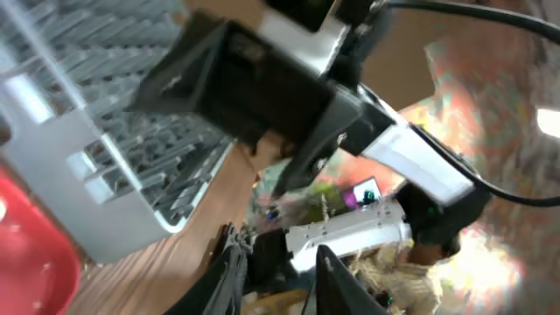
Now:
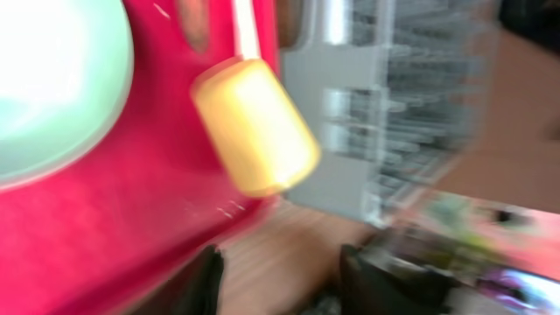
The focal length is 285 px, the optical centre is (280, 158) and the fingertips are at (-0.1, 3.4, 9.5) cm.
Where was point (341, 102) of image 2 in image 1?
[82, 160]
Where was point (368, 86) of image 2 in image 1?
[95, 137]
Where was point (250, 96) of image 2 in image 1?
out of view
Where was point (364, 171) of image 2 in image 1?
[136, 200]
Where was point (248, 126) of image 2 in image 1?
out of view
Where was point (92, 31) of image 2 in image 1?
out of view
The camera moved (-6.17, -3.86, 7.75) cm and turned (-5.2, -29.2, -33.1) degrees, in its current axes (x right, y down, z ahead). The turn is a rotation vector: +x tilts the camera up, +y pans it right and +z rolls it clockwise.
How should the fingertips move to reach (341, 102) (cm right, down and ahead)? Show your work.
In image 1: (82, 160)
Lens distortion: small
With the camera's turn undone = (82, 160) rotated by (5.2, 29.2, 33.1) degrees = (276, 82)
Parallax in x = 276 - 341 = -65 px
Pixels from centre = 276 - 280 = -4 px
Depth = (focal length * move right - pixels from centre * move ahead) / parallax = (285 * (-6.17) - (-4) * 7.75) / (-65) = (-1758.45 - (-31)) / (-65) = -1727.45 / (-65) = 26.6 cm
Right of the camera = (x - centre x) * depth / focal length = (341 - 280) * 26.6 / 285 = 5.7 cm
Down from the camera = (y - centre y) * depth / focal length = (102 - 158) * 26.6 / 285 = -5.2 cm
From the fingertips = (right, down, depth) - fingertips = (5.7, -5.2, 26.6) - (-0.1, 3.4, 9.5) = (5.8, -8.6, 17.1) cm
Between the fingers? no
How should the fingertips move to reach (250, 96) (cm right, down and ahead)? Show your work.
In image 1: out of view, so can't triangulate
Depth ≈ 16.3 cm
Right of the camera = (x - centre x) * depth / focal length = (250 - 280) * 16.3 / 285 = -1.7 cm
Down from the camera = (y - centre y) * depth / focal length = (96 - 158) * 16.3 / 285 = -3.5 cm
From the fingertips = (right, down, depth) - fingertips = (-1.7, -3.5, 16.3) - (-0.1, 3.4, 9.5) = (-1.6, -6.9, 6.8) cm
Between the fingers? no
